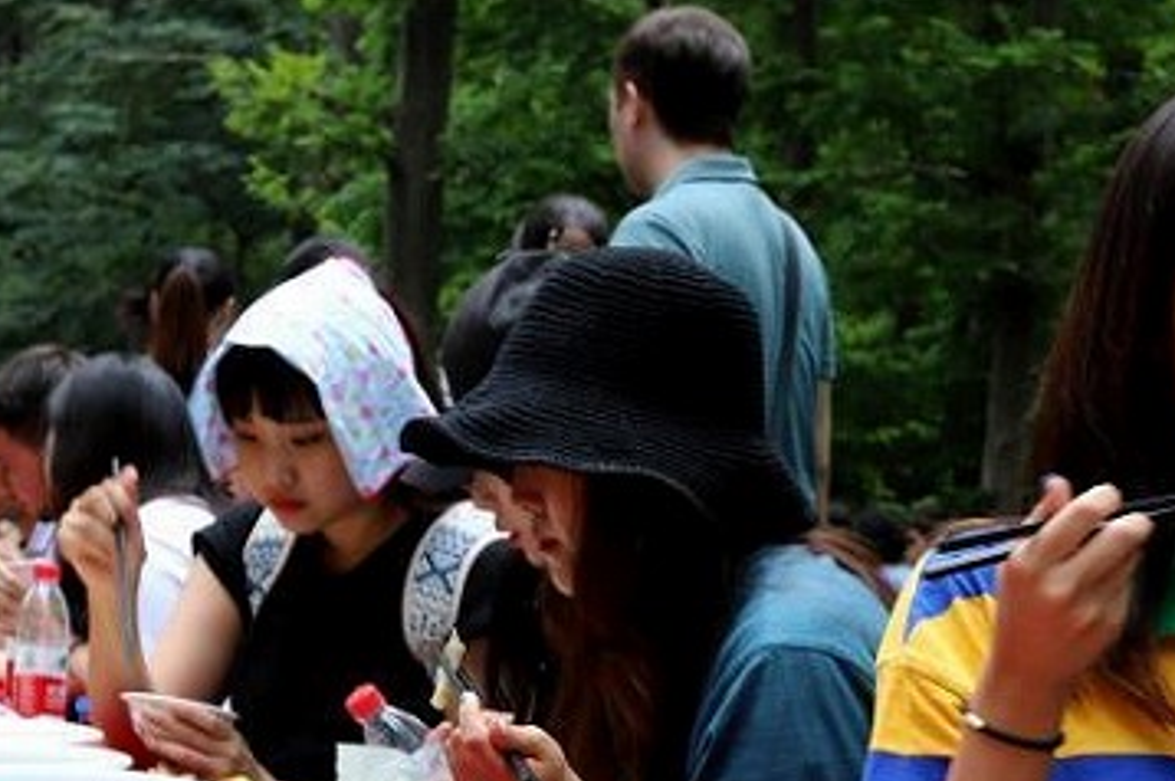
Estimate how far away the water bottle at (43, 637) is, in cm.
492.2
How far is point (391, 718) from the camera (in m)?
3.262
